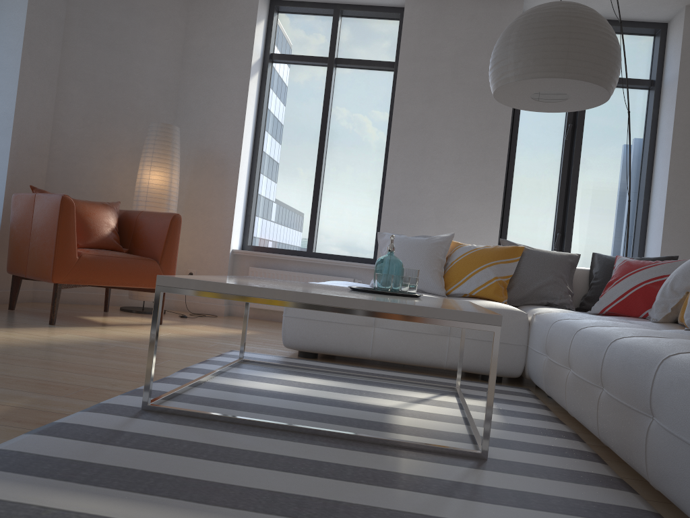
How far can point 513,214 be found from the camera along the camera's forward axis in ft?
18.0

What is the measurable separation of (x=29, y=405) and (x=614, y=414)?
1.80 meters

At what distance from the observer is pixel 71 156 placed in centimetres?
487

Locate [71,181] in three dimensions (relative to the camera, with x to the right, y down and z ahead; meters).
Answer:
(-2.24, -0.64, 4.88)

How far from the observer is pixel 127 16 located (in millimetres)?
5084

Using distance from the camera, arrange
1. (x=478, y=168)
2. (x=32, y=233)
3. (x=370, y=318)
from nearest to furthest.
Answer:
(x=370, y=318) < (x=32, y=233) < (x=478, y=168)

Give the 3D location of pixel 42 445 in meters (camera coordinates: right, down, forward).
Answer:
(-0.75, 0.46, 1.48)

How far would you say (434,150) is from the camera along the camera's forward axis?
5.12 meters

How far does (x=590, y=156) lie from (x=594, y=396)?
3936 mm

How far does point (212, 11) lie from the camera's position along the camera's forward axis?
5.38 meters

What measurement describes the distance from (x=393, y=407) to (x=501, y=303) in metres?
1.61

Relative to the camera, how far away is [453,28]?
5128mm

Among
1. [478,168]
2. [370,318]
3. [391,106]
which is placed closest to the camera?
[370,318]

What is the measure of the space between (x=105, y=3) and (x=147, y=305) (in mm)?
2570

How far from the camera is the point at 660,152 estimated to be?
16.8 feet

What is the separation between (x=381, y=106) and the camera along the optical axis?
5.65 metres

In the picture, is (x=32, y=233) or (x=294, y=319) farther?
(x=32, y=233)

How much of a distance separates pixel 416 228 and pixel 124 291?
8.49 ft

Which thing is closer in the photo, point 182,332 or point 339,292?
point 339,292

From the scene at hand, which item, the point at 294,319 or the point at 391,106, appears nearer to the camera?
the point at 294,319

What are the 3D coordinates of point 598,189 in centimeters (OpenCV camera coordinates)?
(229, -62, 540)

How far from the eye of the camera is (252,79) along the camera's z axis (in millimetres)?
5393

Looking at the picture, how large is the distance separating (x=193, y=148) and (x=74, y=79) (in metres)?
1.08
